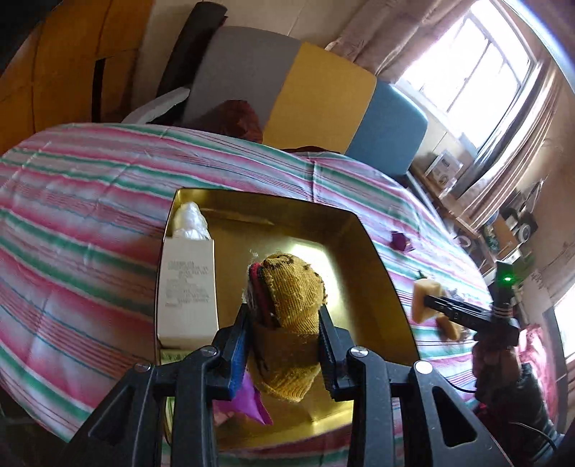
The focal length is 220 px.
Prompt: How much more distant from the viewpoint is the white carton at column 187, row 287 than the surface at column 288, row 335?
Response: 7.8cm.

Prompt: How much more distant from the viewpoint is the gold-lined box at column 360, row 232 than the white wad at column 191, row 219?
Response: 9.6cm.

Prompt: How much more distant from the viewpoint is the surface at column 352, row 324 than the purple wrapper at column 248, row 402?
Response: 13.1cm.

Prompt: How much more distant from the viewpoint is the surface at column 274, row 234 than the yellow knitted sock at column 293, row 305?
Response: 22.9cm.

Prompt: How much more distant from the viewpoint is the surface at column 161, row 140 than the surface at column 334, row 335?
Response: 28.3cm.

